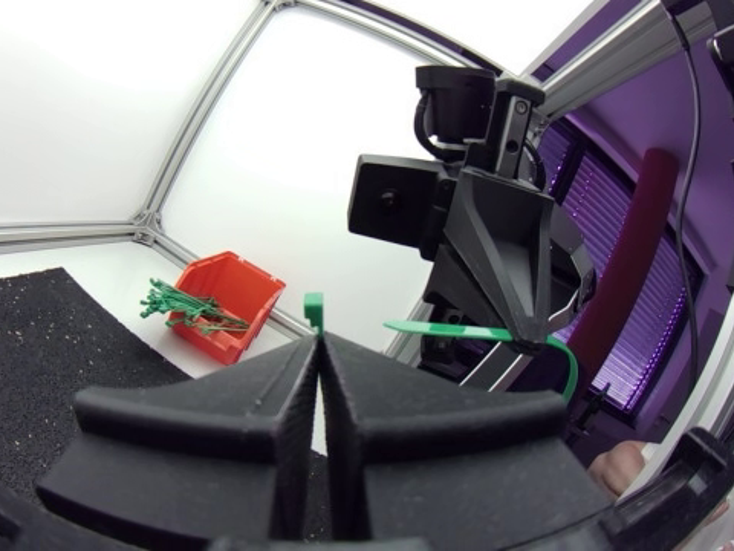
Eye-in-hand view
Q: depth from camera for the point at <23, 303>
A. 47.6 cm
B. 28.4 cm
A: B.
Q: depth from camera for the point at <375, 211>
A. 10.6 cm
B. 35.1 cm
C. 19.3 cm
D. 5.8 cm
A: C.
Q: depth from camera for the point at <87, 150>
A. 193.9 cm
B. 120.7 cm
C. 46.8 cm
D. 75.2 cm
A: C.
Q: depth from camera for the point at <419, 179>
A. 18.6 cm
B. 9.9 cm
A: A.
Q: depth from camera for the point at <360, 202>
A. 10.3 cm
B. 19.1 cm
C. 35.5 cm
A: B.
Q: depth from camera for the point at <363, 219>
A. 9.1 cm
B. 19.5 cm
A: B.
